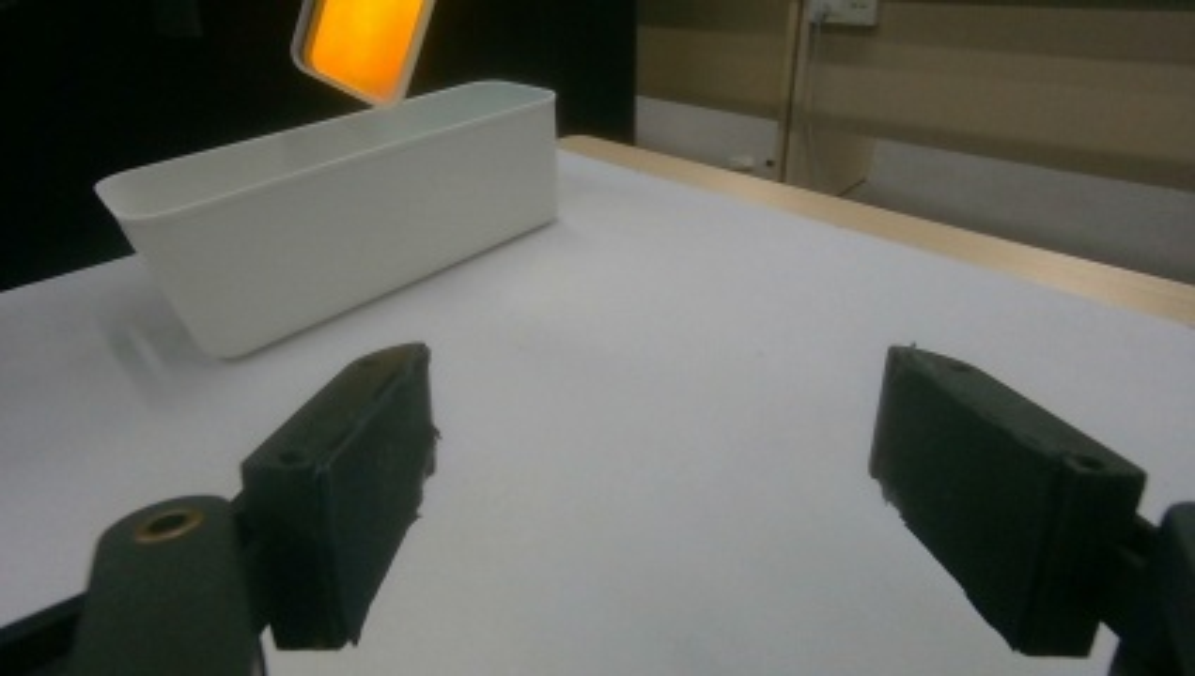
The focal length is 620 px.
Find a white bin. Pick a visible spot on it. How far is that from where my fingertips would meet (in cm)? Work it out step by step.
Where the fingertips would meet: pixel (644, 373), depth ≈ 11.2 cm
White bin: pixel (283, 223), depth ≈ 33.2 cm
Ahead = object depth − fingertip depth = 33.2 − 11.2 = 22.0 cm
Right of the fingertips ≈ -17.9 cm
Down from the fingertips ≈ -6.9 cm
Distance = √(ahead² + right² + down²) = √(22.0² + (-17.9)² + (-6.9)²) = 29.2 cm
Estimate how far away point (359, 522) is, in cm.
7.1
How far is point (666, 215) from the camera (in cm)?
47.5
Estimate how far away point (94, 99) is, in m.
0.59
